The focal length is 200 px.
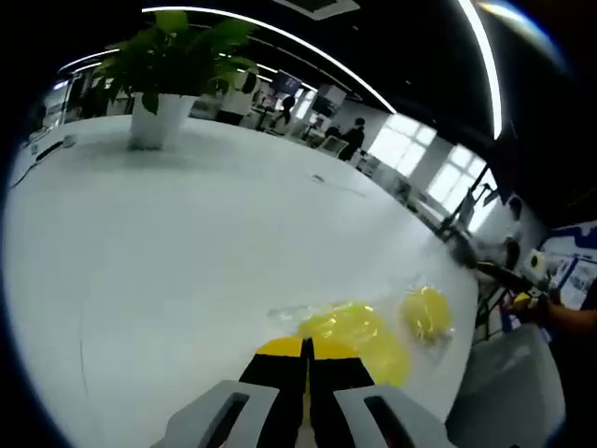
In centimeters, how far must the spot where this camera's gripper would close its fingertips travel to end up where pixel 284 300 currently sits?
5.9

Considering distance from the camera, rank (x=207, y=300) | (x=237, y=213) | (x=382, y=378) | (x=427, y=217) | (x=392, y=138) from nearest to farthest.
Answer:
(x=382, y=378) < (x=207, y=300) < (x=237, y=213) < (x=427, y=217) < (x=392, y=138)

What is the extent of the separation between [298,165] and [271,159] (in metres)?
0.096

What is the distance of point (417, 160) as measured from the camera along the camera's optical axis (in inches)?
162.68

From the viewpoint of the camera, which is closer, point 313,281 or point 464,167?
point 313,281

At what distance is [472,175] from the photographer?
3.142 meters

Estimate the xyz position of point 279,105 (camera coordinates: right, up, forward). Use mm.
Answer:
(-489, 2294, 2707)

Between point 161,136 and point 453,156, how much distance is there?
5243 mm

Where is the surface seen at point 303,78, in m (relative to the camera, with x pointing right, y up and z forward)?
(-0.164, 5.430, 4.915)

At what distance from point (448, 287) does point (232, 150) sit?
67.6 cm

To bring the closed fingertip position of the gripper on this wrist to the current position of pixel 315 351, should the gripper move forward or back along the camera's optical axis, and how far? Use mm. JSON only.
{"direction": "back", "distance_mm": 37}

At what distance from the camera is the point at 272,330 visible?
5.83 inches

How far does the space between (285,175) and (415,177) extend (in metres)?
4.824

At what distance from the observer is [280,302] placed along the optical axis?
17.5 cm

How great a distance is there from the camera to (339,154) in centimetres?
334.9

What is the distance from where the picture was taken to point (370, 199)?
70.9 centimetres

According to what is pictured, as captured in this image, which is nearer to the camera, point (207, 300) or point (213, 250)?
point (207, 300)

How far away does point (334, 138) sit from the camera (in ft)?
9.037

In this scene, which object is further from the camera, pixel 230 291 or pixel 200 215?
pixel 200 215

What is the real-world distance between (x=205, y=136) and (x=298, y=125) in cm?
232.3

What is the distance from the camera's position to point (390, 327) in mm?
213

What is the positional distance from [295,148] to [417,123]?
513.0 cm

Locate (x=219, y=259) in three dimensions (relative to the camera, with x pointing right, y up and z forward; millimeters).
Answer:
(-87, -17, 180)

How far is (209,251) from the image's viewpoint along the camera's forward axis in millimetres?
180

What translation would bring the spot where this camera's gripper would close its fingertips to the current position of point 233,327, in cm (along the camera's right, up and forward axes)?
(-5.5, -1.5, 1.0)

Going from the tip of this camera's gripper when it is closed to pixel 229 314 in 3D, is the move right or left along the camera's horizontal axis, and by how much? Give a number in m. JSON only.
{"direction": "left", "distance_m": 0.061}

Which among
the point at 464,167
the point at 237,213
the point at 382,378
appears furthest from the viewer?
the point at 464,167
